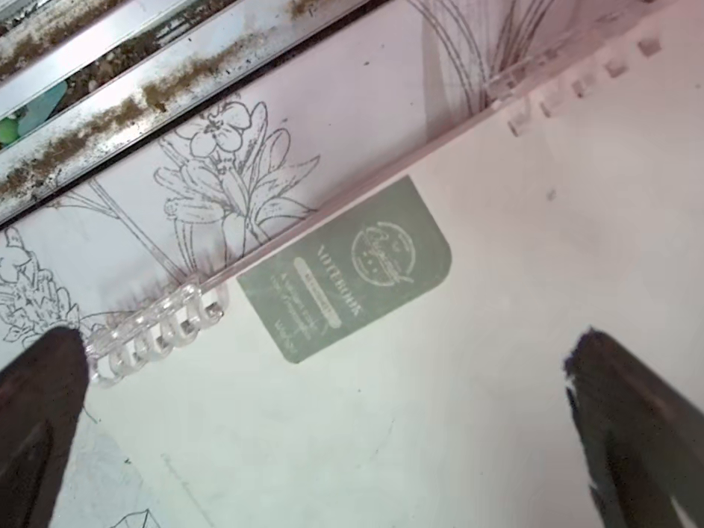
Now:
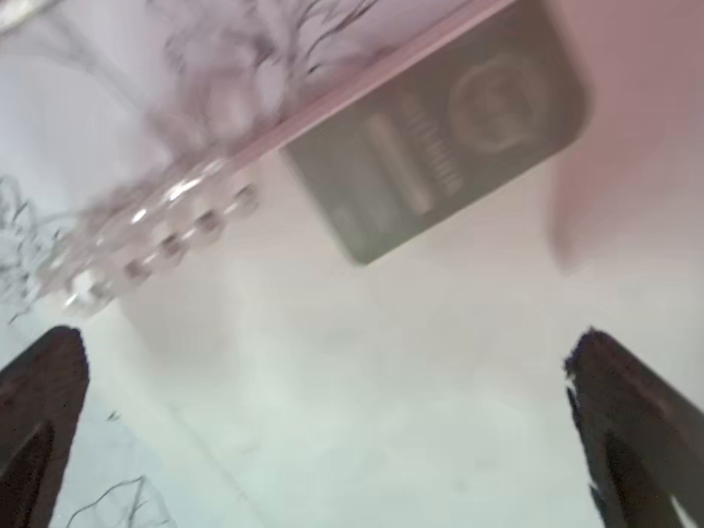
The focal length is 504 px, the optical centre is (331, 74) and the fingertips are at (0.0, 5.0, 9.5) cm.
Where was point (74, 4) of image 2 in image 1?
[109, 172]
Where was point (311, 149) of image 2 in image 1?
[256, 279]
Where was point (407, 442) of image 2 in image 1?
[336, 500]
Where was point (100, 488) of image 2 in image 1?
[118, 515]
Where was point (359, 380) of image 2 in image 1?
[296, 450]
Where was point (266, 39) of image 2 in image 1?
[230, 202]
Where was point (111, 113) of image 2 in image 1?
[130, 248]
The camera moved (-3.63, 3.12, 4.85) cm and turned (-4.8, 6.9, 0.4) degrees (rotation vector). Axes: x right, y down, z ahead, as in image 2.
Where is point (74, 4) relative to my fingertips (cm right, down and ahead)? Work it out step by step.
Match in image 1: (109, 172)
Lens distortion: small, but non-square pixels can throw off triangulation
Depth ≈ 10.2 cm
Right of the camera = (x - centre x) × depth / focal length = (74 - 331) × 10.2 / 504 = -5.2 cm
Down from the camera = (y - centre y) × depth / focal length = (4 - 74) × 10.2 / 504 = -1.4 cm
From the fingertips = (right, down, depth) - fingertips = (-5.2, -1.4, 10.2) - (0.0, 5.0, 9.5) = (-5.2, -6.4, 0.7) cm
Would closing now pinch that exact spot? no
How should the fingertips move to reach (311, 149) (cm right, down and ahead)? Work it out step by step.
Match in image 1: (256, 279)
Lens distortion: small
With the camera's turn undone = (256, 279) rotated by (4.8, -6.9, -0.4) degrees = (197, 236)
Shift in x = 197 - 311 = -114 px
Pixels from centre = 197 - 331 = -134 px
Depth = (focal length × move right - pixels from centre × move ahead) / shift = (504 × (-3.63) - (-134) × 4.85) / (-114) = (-1829.52 - (-649.9)) / (-114) = -1179.62 / (-114) = 10.3 cm
Right of the camera = (x - centre x) × depth / focal length = (311 - 331) × 10.3 / 504 = -0.4 cm
Down from the camera = (y - centre y) × depth / focal length = (149 - 74) × 10.3 / 504 = 1.5 cm
From the fingertips = (right, down, depth) - fingertips = (-0.4, 1.5, 10.3) - (0.0, 5.0, 9.5) = (-0.4, -3.5, 0.8) cm
Would closing now pinch that exact spot? no
